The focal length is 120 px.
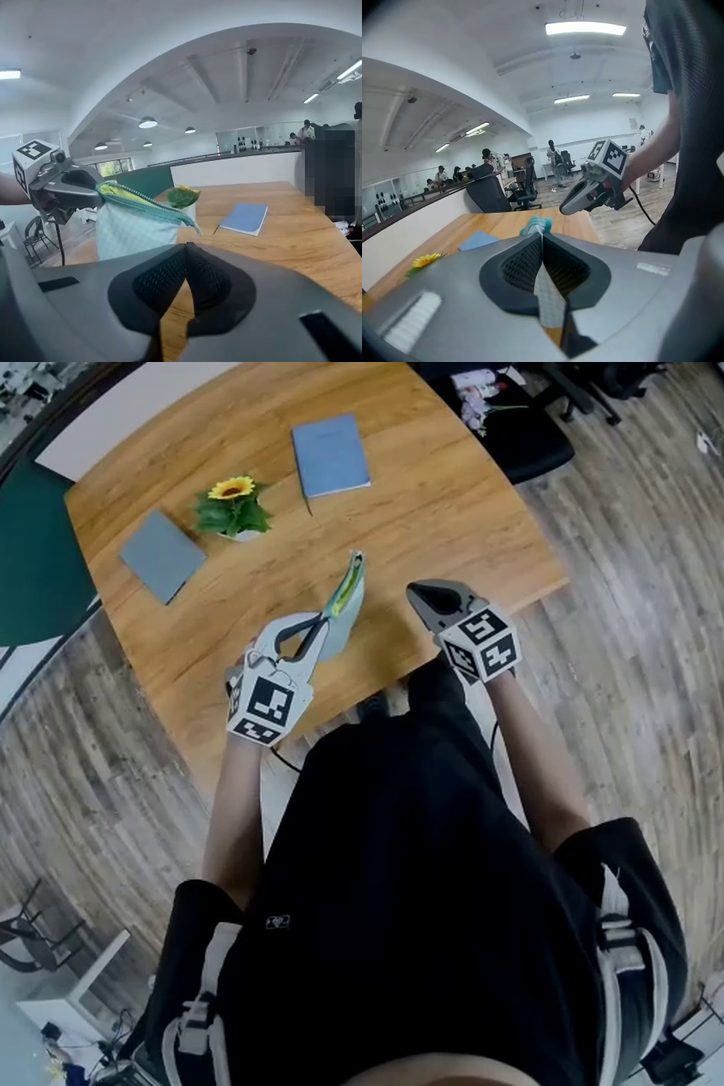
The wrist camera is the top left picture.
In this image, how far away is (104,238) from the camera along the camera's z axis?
0.149 meters

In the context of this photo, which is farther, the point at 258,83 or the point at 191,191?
the point at 258,83

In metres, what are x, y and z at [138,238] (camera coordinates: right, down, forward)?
(-0.056, 0.076, 0.147)

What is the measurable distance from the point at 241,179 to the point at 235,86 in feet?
15.609

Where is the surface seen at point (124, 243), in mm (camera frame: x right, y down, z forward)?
(-78, 84, 147)

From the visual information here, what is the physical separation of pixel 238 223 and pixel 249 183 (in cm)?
54.1

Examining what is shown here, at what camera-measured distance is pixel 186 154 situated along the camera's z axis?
6.019m

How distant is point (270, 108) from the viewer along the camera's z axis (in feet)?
13.215

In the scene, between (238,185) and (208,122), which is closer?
(238,185)

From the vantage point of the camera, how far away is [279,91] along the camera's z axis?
11.027 ft

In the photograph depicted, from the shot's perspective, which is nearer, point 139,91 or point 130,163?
point 139,91

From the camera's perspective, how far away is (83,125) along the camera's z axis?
1989 millimetres

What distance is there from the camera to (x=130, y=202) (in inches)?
5.98

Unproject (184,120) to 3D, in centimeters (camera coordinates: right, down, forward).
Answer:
(15.8, -292.6, 558.6)

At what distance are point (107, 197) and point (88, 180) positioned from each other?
7.4 cm

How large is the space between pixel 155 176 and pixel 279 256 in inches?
43.61

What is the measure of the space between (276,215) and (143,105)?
4839 millimetres

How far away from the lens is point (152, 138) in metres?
5.788

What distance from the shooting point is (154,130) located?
5.551 m

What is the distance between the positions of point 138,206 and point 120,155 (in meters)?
6.070

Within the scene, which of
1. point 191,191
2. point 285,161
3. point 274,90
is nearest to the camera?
point 191,191

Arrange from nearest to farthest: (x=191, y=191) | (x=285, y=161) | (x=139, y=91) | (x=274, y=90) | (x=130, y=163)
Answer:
(x=191, y=191)
(x=285, y=161)
(x=139, y=91)
(x=274, y=90)
(x=130, y=163)

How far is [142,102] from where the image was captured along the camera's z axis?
3.704 metres
